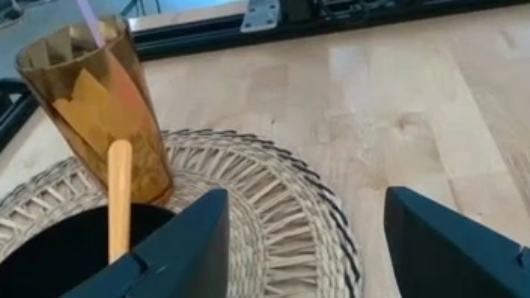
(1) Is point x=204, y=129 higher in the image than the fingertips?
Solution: yes
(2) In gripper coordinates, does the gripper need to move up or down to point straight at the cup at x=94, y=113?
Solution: down
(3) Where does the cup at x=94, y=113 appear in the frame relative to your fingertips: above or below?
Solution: above
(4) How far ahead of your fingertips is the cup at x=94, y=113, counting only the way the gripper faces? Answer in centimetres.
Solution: 24.4 centimetres
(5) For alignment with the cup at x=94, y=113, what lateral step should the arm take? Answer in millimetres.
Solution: 133 millimetres to the left
